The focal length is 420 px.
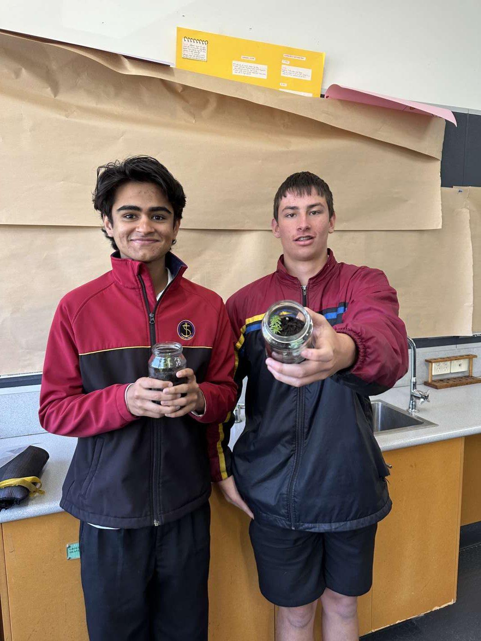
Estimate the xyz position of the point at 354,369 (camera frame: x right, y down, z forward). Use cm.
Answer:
(19, 8, 72)

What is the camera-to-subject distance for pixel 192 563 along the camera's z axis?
961 mm

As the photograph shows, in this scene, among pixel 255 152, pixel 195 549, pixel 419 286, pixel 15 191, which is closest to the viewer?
pixel 195 549

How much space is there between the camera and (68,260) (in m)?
1.42

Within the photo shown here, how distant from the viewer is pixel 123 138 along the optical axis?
54.9 inches

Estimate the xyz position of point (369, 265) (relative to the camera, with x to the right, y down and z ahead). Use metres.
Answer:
(0.55, -0.23, 1.80)

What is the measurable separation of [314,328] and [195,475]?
0.50 metres

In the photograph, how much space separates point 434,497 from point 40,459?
4.15 ft

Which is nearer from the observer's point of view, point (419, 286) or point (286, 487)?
point (286, 487)

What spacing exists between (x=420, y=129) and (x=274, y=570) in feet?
5.53

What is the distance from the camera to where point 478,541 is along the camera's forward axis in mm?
2080

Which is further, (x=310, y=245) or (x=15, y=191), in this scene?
(x=15, y=191)

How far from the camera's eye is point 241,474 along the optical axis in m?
1.07

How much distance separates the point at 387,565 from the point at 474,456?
92 centimetres

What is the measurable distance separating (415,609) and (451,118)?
70.0 inches

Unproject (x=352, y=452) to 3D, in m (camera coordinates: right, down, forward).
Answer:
(0.26, 0.31, 0.99)

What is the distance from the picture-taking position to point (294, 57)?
5.19 ft

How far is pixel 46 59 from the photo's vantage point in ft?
4.17

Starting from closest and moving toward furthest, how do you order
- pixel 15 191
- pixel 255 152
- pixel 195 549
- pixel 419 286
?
pixel 195 549, pixel 15 191, pixel 255 152, pixel 419 286

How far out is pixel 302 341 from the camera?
61cm

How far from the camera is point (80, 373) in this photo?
35.6 inches

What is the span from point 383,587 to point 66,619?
988mm

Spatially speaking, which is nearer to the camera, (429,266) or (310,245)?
(310,245)
